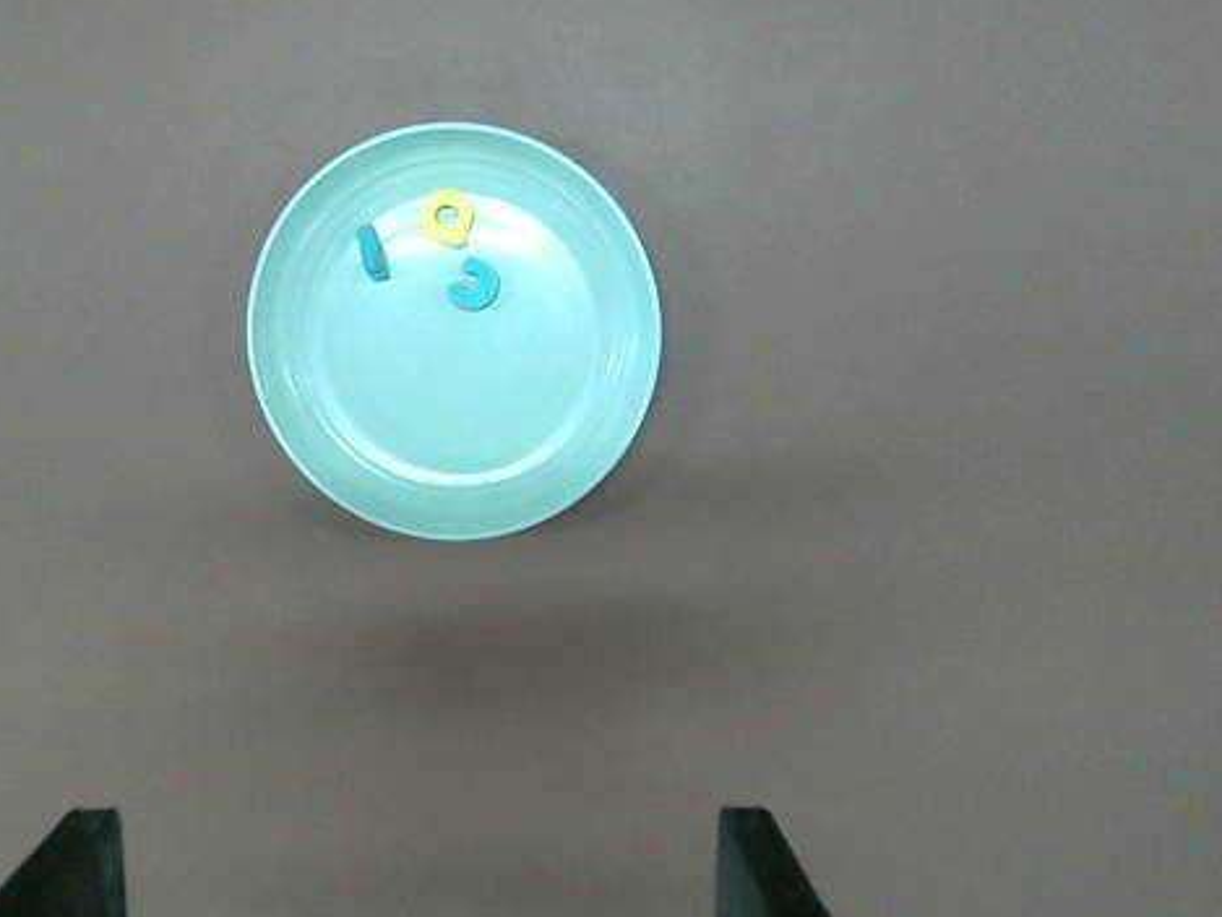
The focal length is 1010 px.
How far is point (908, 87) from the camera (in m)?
0.475
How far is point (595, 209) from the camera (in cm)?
47.3
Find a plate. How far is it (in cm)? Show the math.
Location: (454, 410)
Edges: (454, 123), (454, 537)
Apparent span = 537 − 123 = 414 px
Real span ≈ 19.7 cm
Depth = focal length × real span / apparent span = 1010 × 19.7 / 414 = 48.1 cm
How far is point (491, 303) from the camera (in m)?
0.497
